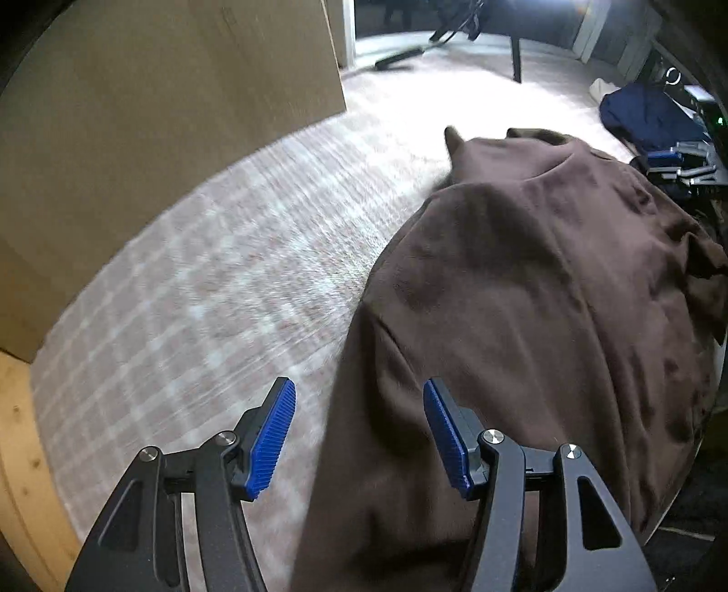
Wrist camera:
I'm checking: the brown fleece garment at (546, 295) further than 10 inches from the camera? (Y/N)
N
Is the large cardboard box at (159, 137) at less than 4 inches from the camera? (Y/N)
N
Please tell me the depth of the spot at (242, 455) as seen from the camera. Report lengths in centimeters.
Roughly 6.9 centimeters.
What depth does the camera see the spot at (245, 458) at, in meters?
0.067 meters or so.
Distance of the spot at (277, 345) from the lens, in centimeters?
Close to 19.1 centimeters.
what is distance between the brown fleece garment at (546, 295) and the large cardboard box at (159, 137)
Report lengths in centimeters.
Around 32.2 centimeters, point to point.
